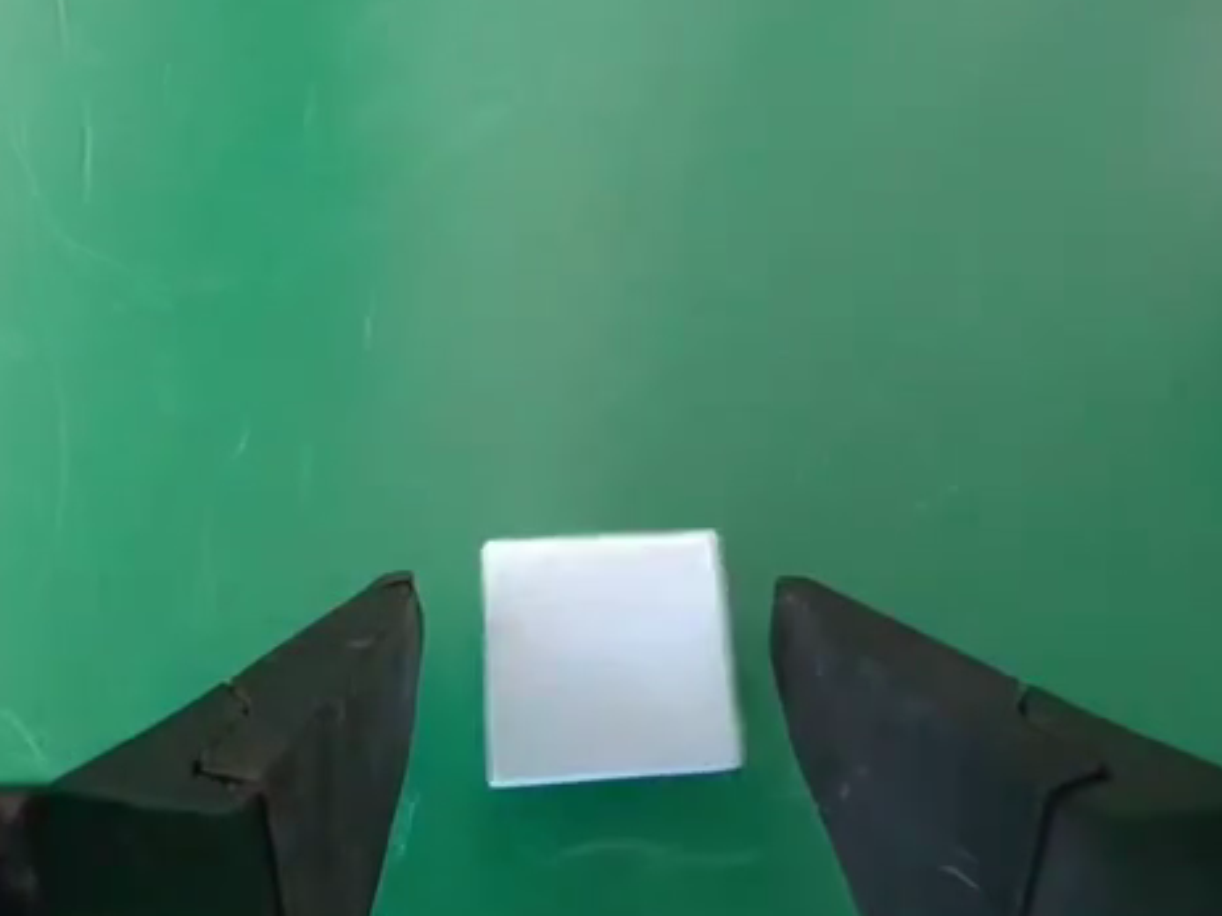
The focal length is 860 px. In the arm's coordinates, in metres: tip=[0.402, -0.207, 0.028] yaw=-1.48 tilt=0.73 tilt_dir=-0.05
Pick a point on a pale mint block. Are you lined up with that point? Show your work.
Pale mint block: pixel (608, 650)
Where the gripper would land if lowered straight down: (601, 610)
Offset right in the picture ≈ 0.001 m
Offset up in the picture ≈ -0.005 m
Picture right, in the arm's axes = (cos(yaw), sin(yaw)) = (cos(-1.48), sin(-1.48)) = (0.091, -0.996)
Picture up, in the arm's axes = (-sin(yaw), cos(yaw)) = (0.996, 0.091)
Move = offset right × picture right + offset up × picture up = 0.001 × (0.091, -0.996) + (-0.005) × (0.996, 0.091) = (-0.005, -0.001) m
Goal = tip + move = (0.402, -0.207) + (-0.005, -0.001) = (0.397, -0.208) m
Distance to move = √((-0.005)² + (-0.001)²) = 0.005 m
Lined up (within 0.02 m)? 0.005 < 0.02, so yes
